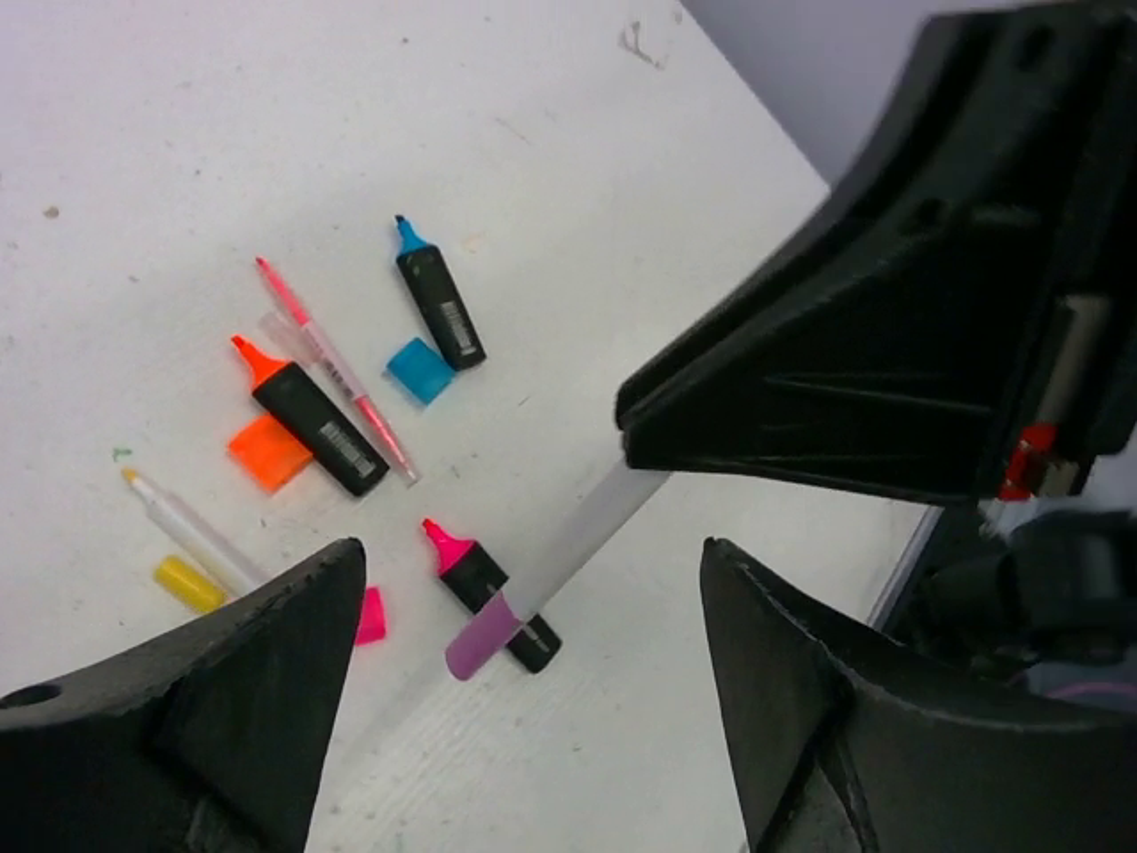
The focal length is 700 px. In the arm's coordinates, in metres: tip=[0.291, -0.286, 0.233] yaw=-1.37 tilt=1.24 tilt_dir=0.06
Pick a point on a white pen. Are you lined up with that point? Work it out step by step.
White pen: pixel (167, 510)
Spot straight below the gripper: (376, 632)
Error right in the picture ~ -0.099 m
Error up in the picture ~ 0.047 m
Picture right, in the arm's axes = (cos(yaw), sin(yaw)) = (cos(-1.37), sin(-1.37)) = (0.199, -0.980)
Picture up, in the arm's axes = (-sin(yaw), cos(yaw)) = (0.980, 0.199)
Move = error right * picture right + error up * picture up = -0.099 * (0.199, -0.980) + 0.047 * (0.980, 0.199) = (0.026, 0.106) m
New position = tip + move = (0.291, -0.286) + (0.026, 0.106) = (0.317, -0.180) m
Length of the move = sqrt(0.026**2 + 0.106**2) = 0.109 m
Lined up (within 0.02 m)? 0.109 >= 0.02, so no
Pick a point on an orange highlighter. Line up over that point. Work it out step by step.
Orange highlighter: pixel (286, 391)
Spot straight below the gripper: (376, 632)
Error right in the picture ~ -0.058 m
Error up in the picture ~ 0.110 m
Picture right, in the arm's axes = (cos(yaw), sin(yaw)) = (cos(-1.37), sin(-1.37)) = (0.199, -0.980)
Picture up, in the arm's axes = (-sin(yaw), cos(yaw)) = (0.980, 0.199)
Move = error right * picture right + error up * picture up = -0.058 * (0.199, -0.980) + 0.110 * (0.980, 0.199) = (0.096, 0.079) m
New position = tip + move = (0.291, -0.286) + (0.096, 0.079) = (0.387, -0.207) m
Length of the move = sqrt(0.096**2 + 0.079**2) = 0.124 m
Lined up already (within 0.02 m)? 0.124 >= 0.02, so no
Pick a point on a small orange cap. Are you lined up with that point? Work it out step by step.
Small orange cap: pixel (267, 448)
Spot straight below the gripper: (376, 632)
Error right in the picture ~ -0.062 m
Error up in the picture ~ 0.082 m
Picture right, in the arm's axes = (cos(yaw), sin(yaw)) = (cos(-1.37), sin(-1.37)) = (0.199, -0.980)
Picture up, in the arm's axes = (-sin(yaw), cos(yaw)) = (0.980, 0.199)
Move = error right * picture right + error up * picture up = -0.062 * (0.199, -0.980) + 0.082 * (0.980, 0.199) = (0.068, 0.077) m
New position = tip + move = (0.291, -0.286) + (0.068, 0.077) = (0.359, -0.209) m
Length of the move = sqrt(0.068**2 + 0.077**2) = 0.103 m
Lined up (within 0.02 m)? 0.103 >= 0.02, so no
